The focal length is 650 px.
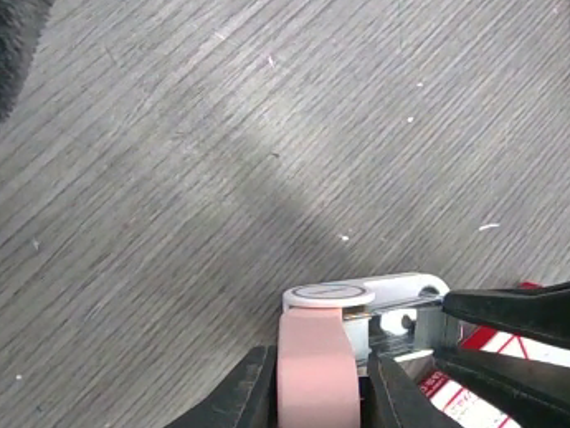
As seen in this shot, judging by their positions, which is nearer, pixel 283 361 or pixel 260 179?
pixel 283 361

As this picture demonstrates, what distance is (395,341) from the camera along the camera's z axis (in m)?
0.185

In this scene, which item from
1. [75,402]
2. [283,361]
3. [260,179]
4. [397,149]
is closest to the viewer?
[283,361]

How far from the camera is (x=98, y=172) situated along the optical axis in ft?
0.550

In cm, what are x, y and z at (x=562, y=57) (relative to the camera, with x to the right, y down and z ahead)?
(10.4, -5.9, 24.3)

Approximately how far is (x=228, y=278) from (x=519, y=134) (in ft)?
0.401

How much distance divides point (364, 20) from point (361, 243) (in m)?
0.068

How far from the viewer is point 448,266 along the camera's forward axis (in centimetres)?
22.1

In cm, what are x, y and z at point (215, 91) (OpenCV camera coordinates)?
(-1.8, -3.2, 18.1)

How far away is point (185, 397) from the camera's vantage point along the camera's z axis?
0.587ft

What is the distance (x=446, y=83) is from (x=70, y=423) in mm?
155

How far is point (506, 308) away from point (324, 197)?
6.5 centimetres

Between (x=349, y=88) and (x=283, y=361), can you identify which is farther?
(x=349, y=88)

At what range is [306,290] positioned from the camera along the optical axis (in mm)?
186

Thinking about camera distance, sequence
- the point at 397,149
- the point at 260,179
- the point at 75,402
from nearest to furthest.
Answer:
the point at 75,402, the point at 260,179, the point at 397,149

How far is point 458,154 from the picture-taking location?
22.1 centimetres

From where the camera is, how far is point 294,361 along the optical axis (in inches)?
4.95

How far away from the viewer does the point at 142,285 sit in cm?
17.3

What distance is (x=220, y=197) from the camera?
0.183 meters

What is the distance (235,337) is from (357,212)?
5.5 cm

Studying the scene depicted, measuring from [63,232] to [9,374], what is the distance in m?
0.037

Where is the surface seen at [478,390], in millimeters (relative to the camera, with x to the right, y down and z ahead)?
(52, 47, 168)
